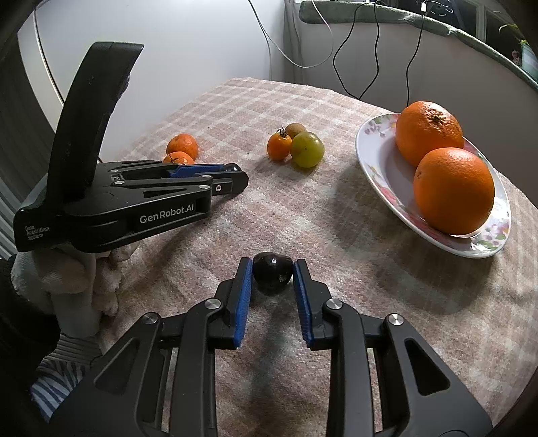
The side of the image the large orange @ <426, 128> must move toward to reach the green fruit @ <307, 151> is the left.
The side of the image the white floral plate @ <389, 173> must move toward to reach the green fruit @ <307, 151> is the left.
